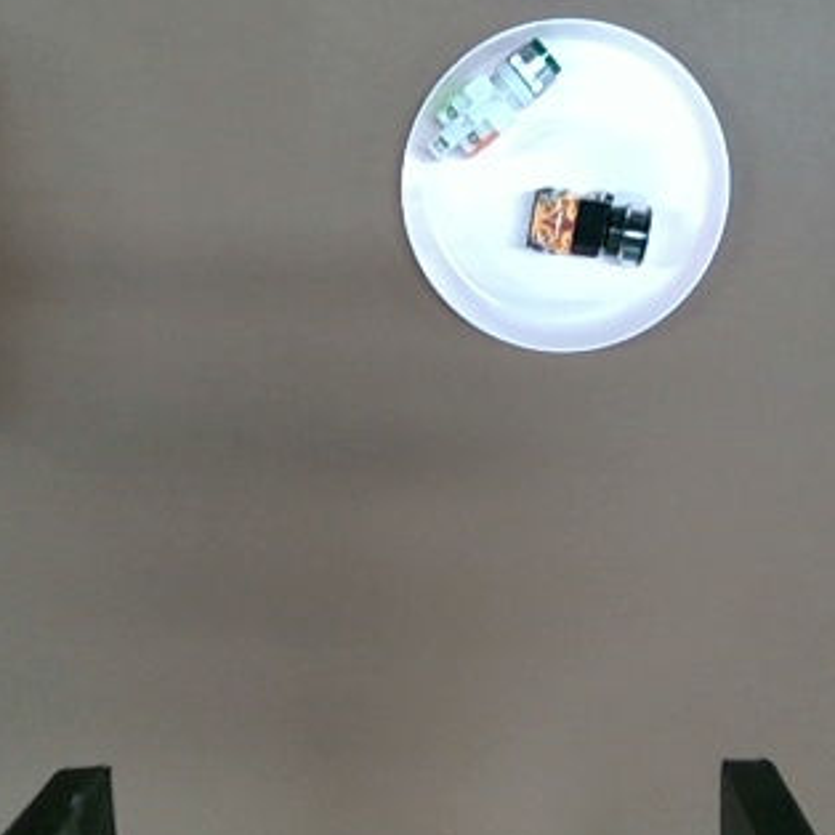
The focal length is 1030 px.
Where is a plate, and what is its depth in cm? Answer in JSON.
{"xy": [623, 126], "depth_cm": 57.9}
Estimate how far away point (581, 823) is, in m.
0.694
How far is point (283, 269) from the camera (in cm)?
61.6
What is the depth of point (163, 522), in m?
0.660
